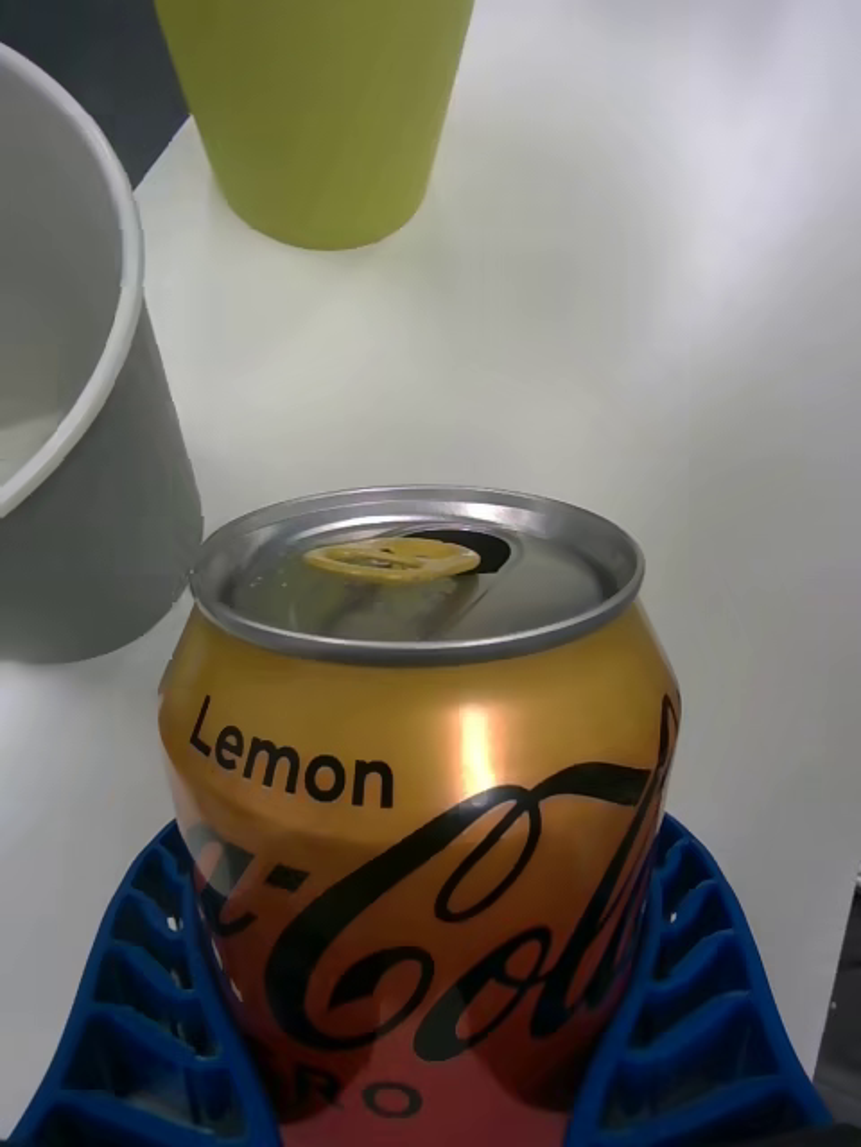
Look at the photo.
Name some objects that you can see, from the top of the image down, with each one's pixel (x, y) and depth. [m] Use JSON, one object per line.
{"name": "yellow-green cup", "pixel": [320, 122], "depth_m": 0.385}
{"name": "gray cup", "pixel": [101, 520], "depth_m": 0.257}

